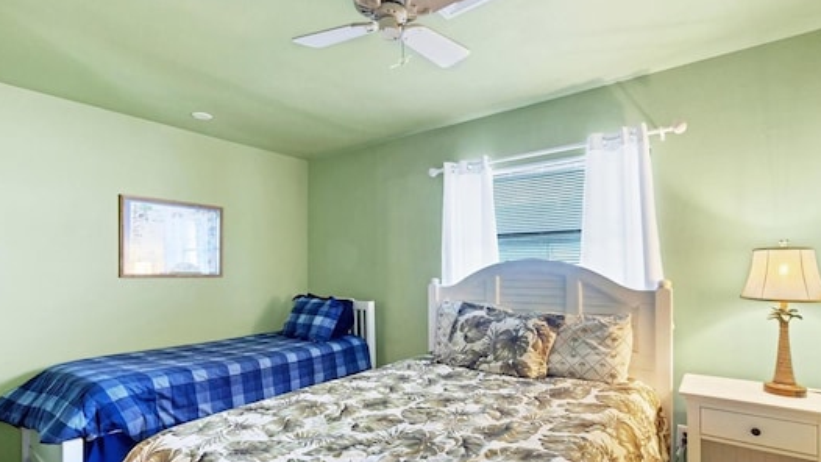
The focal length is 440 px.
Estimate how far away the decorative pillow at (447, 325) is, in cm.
300.0
